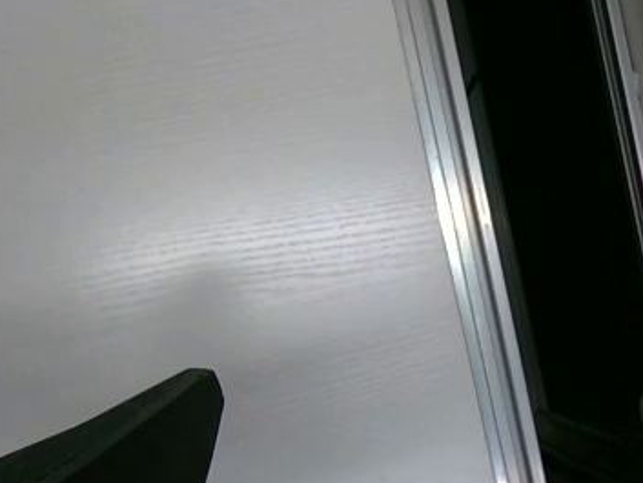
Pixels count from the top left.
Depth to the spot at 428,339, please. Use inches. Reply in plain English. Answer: The distance between the lens and the spot at 428,339 is 17.1 in.
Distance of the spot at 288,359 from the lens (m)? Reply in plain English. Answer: In camera coordinates, the spot at 288,359 has a depth of 0.422 m.
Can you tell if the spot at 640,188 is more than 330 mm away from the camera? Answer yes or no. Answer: yes
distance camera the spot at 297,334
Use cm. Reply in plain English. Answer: In camera coordinates, the spot at 297,334 has a depth of 42.3 cm.
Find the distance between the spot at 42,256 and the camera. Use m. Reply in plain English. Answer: The depth of the spot at 42,256 is 0.406 m.
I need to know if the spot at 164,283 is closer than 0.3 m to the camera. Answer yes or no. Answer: no
